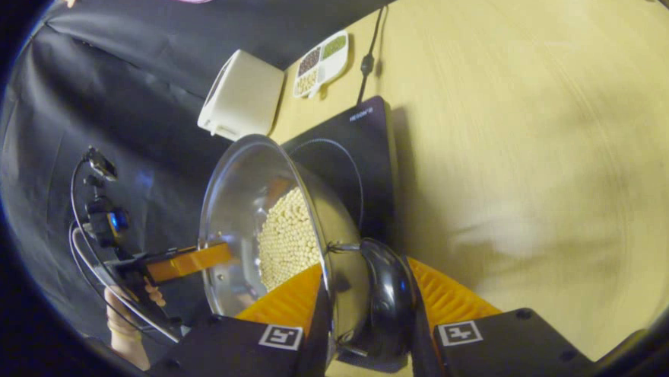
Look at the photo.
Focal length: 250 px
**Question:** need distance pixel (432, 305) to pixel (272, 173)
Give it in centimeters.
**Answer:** 21.4

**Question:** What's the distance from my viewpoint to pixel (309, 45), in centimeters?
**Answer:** 46.0

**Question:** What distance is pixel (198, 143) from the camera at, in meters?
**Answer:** 0.708

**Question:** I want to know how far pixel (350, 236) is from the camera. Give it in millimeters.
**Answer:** 143

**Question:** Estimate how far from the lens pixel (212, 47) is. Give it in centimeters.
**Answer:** 44.2

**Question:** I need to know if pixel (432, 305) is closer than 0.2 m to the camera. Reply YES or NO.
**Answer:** YES

